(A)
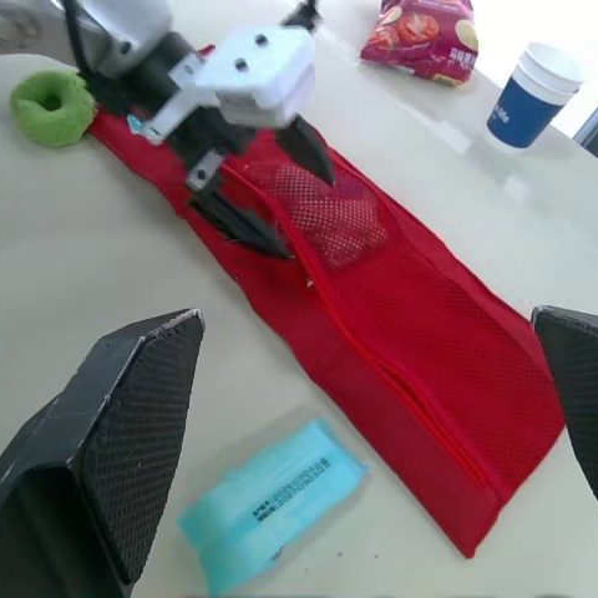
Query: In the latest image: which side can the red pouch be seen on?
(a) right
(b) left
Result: (a) right
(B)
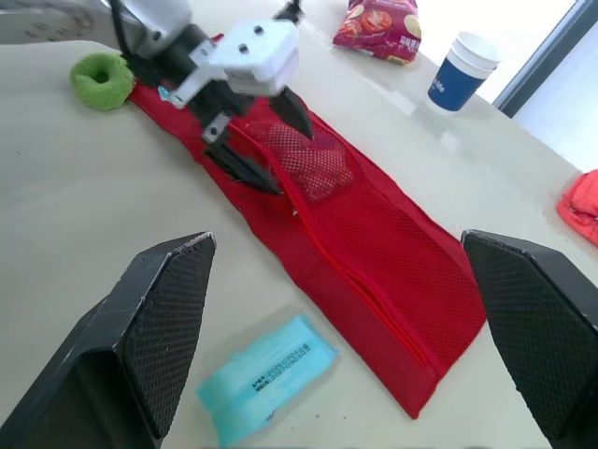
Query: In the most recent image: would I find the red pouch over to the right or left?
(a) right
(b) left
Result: (a) right
